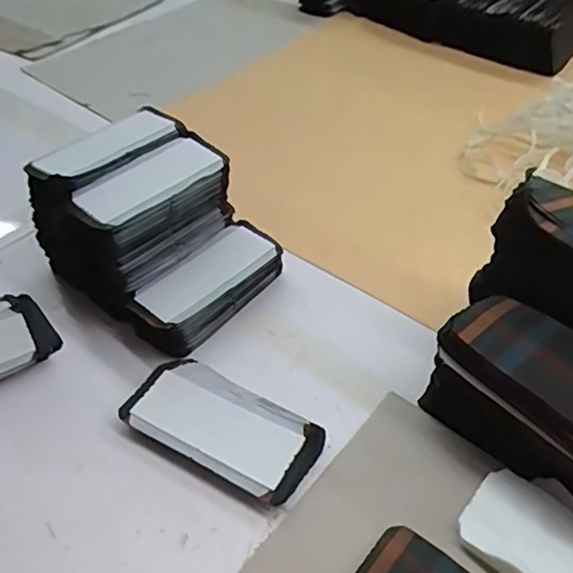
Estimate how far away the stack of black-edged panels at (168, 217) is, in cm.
59.3
